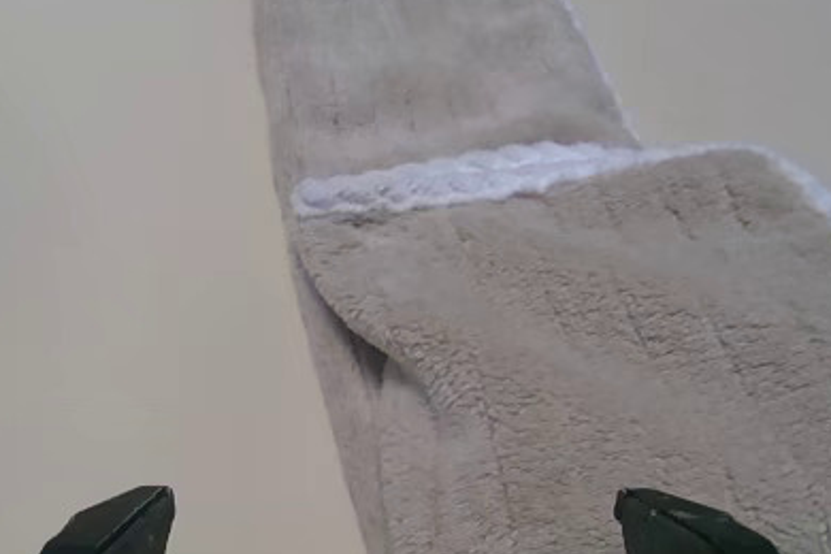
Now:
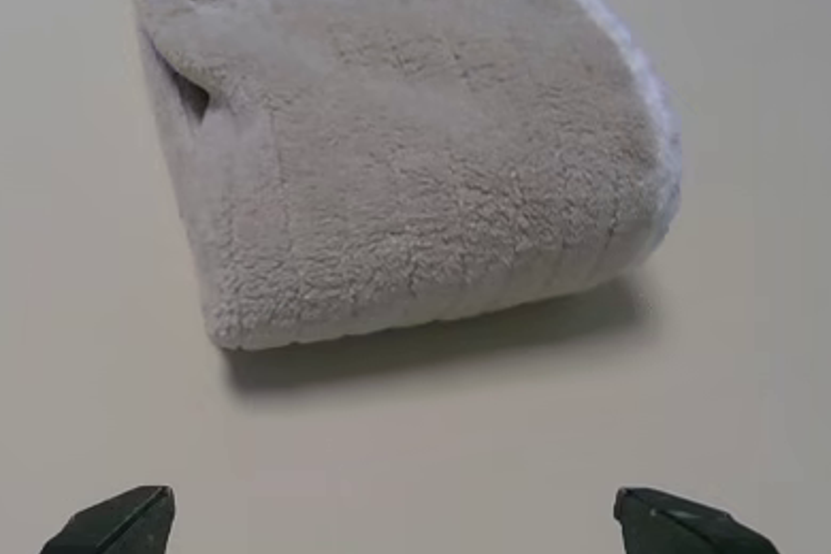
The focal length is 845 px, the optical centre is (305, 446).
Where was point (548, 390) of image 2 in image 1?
out of view
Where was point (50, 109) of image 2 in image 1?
[174, 314]
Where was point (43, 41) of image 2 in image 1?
[166, 227]
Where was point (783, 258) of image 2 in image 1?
out of view
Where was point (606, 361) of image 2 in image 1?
out of view
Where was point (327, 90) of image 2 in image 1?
[559, 392]
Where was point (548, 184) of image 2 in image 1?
out of view
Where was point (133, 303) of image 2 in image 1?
out of view
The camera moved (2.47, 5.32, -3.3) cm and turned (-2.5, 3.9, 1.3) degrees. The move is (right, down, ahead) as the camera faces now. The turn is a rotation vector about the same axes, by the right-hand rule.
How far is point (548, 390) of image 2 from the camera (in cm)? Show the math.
Match in image 1: out of view, so can't triangulate
Depth ≈ 20.8 cm
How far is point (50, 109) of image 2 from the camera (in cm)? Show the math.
Match in image 1: (174, 314)
Lens distortion: small
With the camera's turn undone = (174, 314) rotated by (2.5, -3.9, -1.3) degrees = (110, 278)
Parallax in y = 278 − 109 = 169 px
Pixels from centre = 278 − 446 = -168 px
Depth = (focal length × move down − pixels from centre × move ahead) / parallax = (845 × 5.32 − (-168) × (-3.3)) / 169 = (4495.4 − 554.4) / 169 = 3941 / 169 = 23.3 cm
